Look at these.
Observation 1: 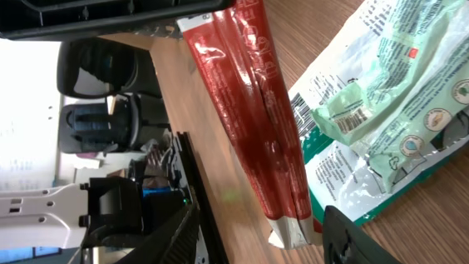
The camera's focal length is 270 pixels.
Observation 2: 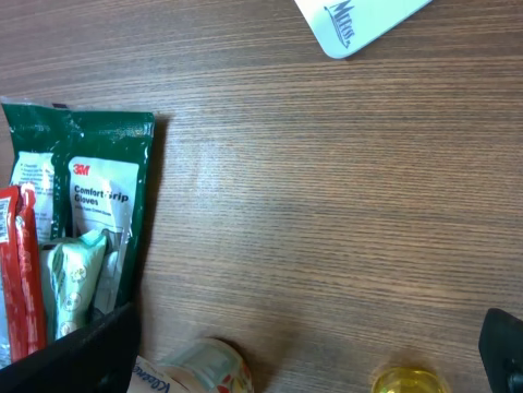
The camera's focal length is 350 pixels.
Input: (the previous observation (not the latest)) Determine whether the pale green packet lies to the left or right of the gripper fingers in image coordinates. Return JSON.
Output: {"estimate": "right"}
